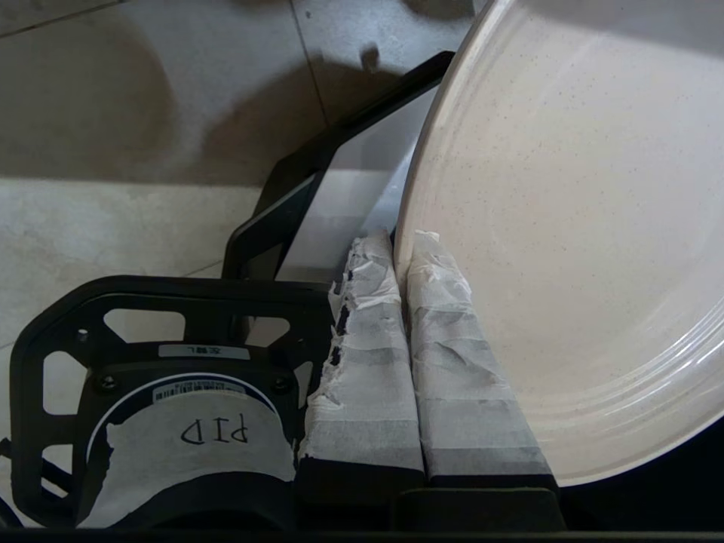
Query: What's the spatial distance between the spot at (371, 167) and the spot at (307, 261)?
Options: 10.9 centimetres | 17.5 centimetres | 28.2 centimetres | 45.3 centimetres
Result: 10.9 centimetres
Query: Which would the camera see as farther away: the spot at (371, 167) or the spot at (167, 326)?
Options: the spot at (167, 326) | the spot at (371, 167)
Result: the spot at (167, 326)
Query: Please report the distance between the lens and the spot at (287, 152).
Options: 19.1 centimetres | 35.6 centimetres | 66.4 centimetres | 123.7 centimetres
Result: 66.4 centimetres
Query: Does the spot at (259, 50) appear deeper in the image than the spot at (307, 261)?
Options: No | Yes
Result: Yes
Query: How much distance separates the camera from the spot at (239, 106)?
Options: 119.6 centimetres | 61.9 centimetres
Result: 61.9 centimetres
